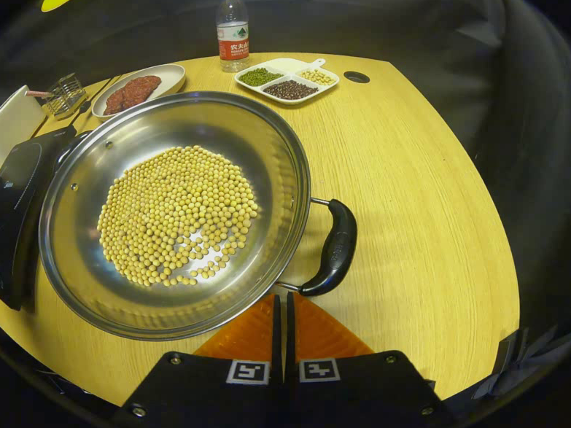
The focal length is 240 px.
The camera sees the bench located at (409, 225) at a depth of 22 centimetres.
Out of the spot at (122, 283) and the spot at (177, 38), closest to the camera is the spot at (122, 283).
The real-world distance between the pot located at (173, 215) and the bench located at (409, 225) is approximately 24 centimetres.
